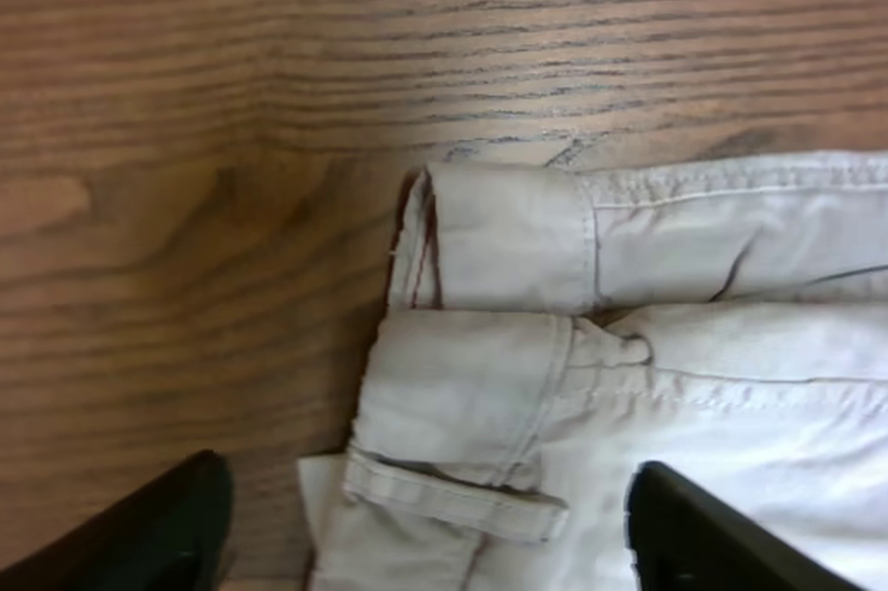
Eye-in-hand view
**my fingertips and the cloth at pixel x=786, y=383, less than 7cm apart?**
no

